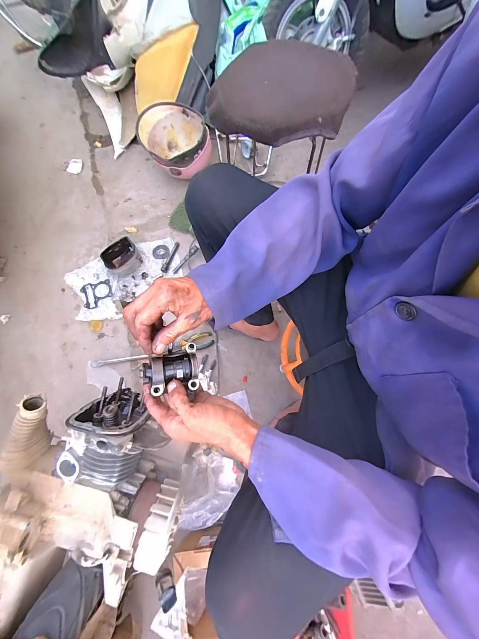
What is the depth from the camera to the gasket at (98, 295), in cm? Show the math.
Edge pixels: (80, 293), (111, 285)
True size across the view: about 11.1 cm
Size in pixels = sqrt((111 - 80)^2 + (293 - 285)^2) = 32 px
Focal length: about 240 px
Depth = focal length * true size / size in pixels = 240 * 11.1 / 32 = 83.2 cm
